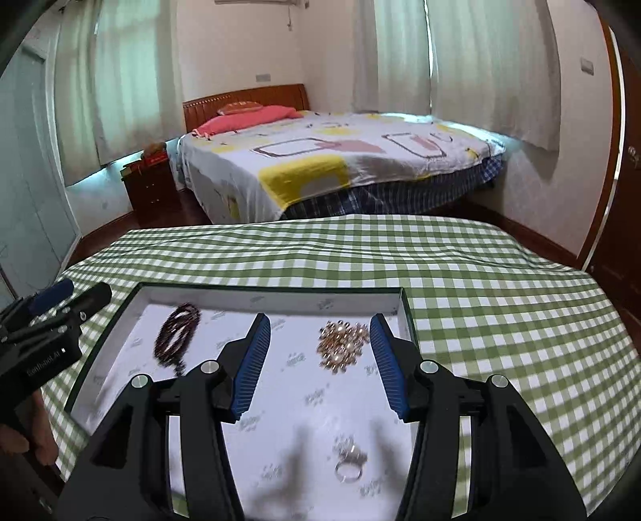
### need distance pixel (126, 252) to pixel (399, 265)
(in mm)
556 mm

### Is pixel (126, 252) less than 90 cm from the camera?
Yes

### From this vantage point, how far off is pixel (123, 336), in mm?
228 mm

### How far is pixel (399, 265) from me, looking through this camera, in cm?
30.7 cm

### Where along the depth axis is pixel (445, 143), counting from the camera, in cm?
94.9 cm

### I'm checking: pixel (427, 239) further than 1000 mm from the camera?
No

